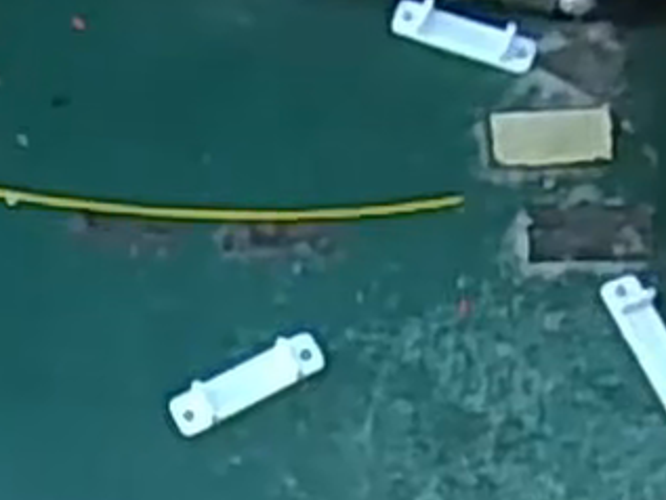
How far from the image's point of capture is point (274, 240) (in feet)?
1.35

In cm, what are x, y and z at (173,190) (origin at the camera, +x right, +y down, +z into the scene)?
(-4.0, -1.5, 41.5)

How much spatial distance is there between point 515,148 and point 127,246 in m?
0.10

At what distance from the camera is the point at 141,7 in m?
0.43

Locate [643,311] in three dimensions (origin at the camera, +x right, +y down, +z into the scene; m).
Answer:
(0.074, 0.015, 0.405)

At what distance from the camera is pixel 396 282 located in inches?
16.05

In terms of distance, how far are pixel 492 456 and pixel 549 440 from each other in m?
0.01

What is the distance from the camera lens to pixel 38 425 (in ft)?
1.27

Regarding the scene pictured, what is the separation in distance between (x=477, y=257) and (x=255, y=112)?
0.07 metres

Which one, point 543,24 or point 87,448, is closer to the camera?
point 87,448

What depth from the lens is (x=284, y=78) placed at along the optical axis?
1.404ft

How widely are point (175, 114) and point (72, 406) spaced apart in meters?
0.08

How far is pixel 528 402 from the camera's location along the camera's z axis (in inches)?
15.59

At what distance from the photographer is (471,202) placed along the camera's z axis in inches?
16.40

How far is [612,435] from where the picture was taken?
394 mm

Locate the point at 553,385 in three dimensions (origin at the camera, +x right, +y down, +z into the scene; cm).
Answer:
(5.2, 3.2, 39.8)

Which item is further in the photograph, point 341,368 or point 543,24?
point 543,24

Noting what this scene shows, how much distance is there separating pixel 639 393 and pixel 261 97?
0.12 meters

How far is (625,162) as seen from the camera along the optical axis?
42.2cm

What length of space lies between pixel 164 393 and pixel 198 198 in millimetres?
52
